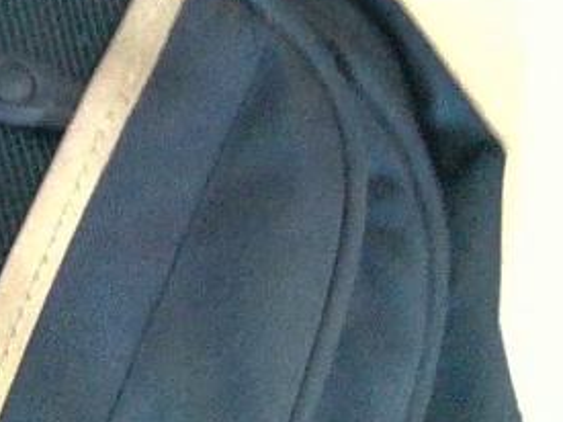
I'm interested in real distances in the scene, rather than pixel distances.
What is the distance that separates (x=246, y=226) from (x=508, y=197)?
0.409 feet

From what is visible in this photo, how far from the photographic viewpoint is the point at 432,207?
0.605 ft

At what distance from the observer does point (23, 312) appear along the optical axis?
14.7 cm

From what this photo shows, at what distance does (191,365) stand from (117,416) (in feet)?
0.057

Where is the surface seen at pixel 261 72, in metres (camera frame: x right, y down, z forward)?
(-0.005, -0.028, 0.169)

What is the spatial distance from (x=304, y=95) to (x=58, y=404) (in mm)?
80

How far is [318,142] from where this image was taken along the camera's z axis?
169 mm

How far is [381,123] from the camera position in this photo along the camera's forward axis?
180mm

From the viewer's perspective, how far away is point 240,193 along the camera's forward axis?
0.164 meters

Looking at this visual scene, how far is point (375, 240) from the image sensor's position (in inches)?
6.95

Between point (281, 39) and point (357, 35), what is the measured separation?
1.15 inches

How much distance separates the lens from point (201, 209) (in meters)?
0.161

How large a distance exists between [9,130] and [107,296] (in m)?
0.038

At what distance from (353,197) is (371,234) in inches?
0.45

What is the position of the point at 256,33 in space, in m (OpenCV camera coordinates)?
(-0.006, -0.036, 0.170)

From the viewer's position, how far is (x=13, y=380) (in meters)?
0.144

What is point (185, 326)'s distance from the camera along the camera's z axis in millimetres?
156

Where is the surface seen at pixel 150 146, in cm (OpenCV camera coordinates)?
(-2.6, -1.3, 16.0)
